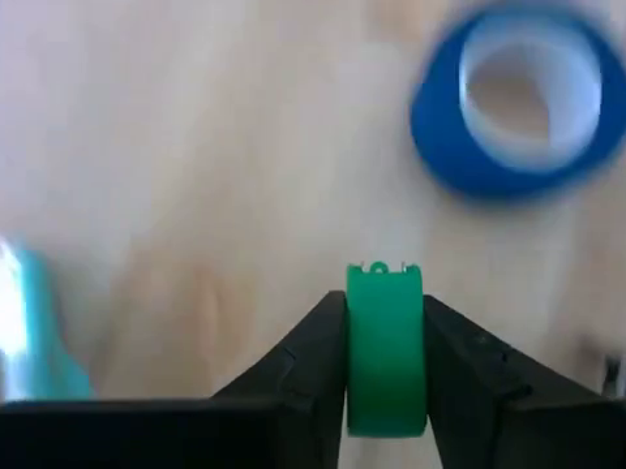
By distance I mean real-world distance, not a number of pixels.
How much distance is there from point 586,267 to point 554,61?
0.067 metres

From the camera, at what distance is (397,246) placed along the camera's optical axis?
137 millimetres

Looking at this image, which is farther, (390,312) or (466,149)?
(466,149)

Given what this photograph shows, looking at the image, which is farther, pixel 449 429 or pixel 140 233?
pixel 140 233

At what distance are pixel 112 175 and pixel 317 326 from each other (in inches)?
3.72

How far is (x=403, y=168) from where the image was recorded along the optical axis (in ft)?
0.459

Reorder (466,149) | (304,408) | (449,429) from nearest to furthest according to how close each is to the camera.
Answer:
(304,408) < (449,429) < (466,149)

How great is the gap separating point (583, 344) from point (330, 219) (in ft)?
0.304

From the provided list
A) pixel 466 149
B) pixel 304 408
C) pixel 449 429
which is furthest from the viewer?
pixel 466 149

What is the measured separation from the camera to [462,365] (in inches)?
2.71

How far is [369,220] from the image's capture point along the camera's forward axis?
0.138 m

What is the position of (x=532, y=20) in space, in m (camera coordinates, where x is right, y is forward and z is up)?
(0.064, 0.119, 0.063)

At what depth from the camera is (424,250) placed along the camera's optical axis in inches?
5.37

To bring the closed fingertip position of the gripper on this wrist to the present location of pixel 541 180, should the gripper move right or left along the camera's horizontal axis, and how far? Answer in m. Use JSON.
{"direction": "right", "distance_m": 0.046}

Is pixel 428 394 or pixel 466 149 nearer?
pixel 428 394

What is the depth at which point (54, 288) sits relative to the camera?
13.7 centimetres

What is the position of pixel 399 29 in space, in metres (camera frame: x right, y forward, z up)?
(0.031, 0.146, 0.072)

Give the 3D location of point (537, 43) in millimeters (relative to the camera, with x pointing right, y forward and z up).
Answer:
(66, 119, 56)

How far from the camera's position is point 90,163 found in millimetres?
142

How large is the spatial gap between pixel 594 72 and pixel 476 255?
0.064 meters

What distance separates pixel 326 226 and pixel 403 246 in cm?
2.6

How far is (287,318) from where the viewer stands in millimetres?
135

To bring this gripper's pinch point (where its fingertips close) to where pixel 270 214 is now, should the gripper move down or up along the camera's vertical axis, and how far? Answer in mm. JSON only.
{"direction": "up", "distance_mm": 27}

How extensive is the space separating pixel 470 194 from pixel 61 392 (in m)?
0.131

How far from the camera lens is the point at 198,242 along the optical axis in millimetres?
138

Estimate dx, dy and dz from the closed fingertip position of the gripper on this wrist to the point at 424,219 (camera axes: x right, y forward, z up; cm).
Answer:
(1.9, 2.9, 2.5)

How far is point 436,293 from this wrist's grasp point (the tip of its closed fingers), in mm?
34
